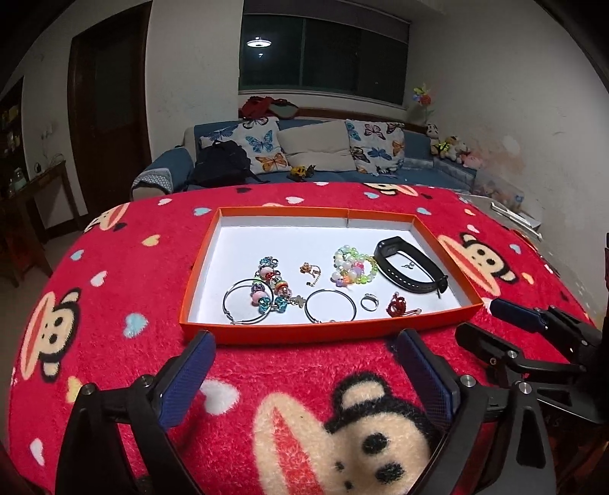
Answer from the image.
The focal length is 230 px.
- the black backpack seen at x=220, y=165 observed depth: 127.5 cm
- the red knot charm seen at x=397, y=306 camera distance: 22.2 cm
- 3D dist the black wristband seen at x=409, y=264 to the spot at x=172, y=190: 127.8 cm
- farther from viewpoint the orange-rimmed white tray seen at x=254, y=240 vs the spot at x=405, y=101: the spot at x=405, y=101
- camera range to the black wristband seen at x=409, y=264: 28.9 cm
